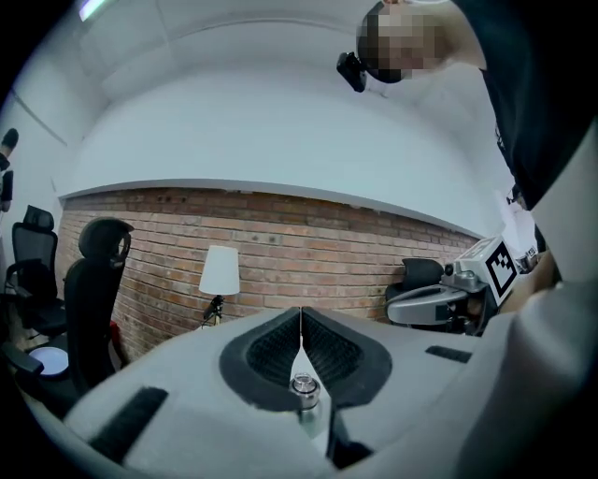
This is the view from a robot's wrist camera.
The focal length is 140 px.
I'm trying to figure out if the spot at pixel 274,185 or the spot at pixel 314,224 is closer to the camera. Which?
The spot at pixel 274,185
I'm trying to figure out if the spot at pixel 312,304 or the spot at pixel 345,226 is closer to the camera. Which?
The spot at pixel 312,304
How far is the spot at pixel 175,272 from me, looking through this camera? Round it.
~58 cm
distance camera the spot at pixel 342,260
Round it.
~72 cm
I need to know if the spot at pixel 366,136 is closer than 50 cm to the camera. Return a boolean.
False
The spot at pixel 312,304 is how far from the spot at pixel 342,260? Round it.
~28 cm
